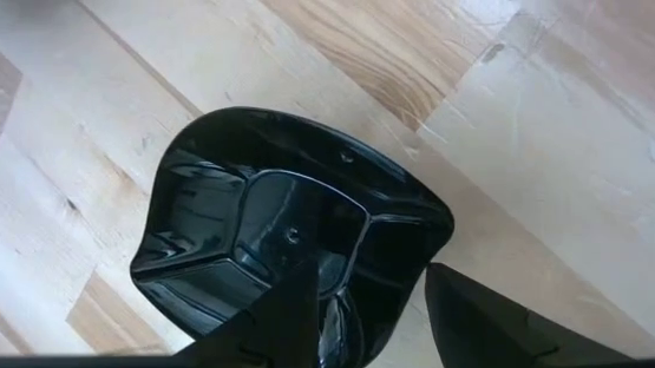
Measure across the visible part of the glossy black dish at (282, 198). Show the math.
Real span ≈ 8.6 cm
Edge pixels: (153, 189), (410, 292)
Span in the image = √((410 - 153)² + (292 - 189)²) = 277 px
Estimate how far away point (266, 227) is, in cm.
11.0
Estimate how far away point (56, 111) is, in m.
0.164
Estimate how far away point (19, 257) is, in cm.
19.1
